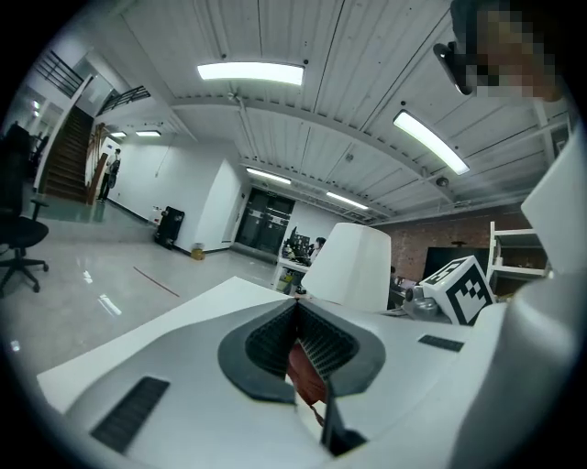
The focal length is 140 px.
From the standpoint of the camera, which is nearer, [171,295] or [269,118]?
[171,295]

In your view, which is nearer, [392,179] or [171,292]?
[171,292]

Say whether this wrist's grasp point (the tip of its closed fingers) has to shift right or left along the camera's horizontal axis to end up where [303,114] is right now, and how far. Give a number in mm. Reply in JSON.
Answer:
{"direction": "right", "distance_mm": 119}

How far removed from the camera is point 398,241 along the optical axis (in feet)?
10.94

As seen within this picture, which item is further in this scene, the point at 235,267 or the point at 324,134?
the point at 235,267

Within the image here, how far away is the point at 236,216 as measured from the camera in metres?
4.29

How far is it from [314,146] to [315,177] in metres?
1.20

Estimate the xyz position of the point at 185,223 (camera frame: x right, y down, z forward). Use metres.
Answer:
(-2.368, -0.214, 2.576)

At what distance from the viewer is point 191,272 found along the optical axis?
199.7 cm

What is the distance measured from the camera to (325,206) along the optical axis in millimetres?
4199

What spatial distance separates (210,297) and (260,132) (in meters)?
2.92

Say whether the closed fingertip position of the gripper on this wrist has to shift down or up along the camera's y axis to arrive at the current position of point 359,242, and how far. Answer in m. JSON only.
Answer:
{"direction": "up", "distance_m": 0.035}

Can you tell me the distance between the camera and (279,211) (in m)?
4.34

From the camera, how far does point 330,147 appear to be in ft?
7.43

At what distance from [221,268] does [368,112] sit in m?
3.69

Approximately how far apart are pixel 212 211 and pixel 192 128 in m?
2.12

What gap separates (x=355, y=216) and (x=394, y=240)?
1.45 m

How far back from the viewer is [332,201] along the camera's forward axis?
13.291ft

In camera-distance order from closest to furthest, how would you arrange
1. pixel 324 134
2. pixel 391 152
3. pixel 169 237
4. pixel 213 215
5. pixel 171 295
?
pixel 171 295
pixel 391 152
pixel 324 134
pixel 169 237
pixel 213 215

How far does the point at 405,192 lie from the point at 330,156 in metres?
1.95

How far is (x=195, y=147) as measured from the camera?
8.595 feet

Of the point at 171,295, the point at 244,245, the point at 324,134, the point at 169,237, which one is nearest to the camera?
the point at 171,295

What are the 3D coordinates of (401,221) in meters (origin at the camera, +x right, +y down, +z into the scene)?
(3.043, -0.330, 3.357)

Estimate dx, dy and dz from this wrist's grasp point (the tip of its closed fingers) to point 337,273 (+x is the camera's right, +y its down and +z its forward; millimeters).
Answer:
(72, 21, 130)

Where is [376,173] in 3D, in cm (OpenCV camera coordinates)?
(170.0, -122.7, 248.7)

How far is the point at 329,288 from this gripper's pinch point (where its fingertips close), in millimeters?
144

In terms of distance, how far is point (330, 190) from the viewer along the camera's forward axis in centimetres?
363.5
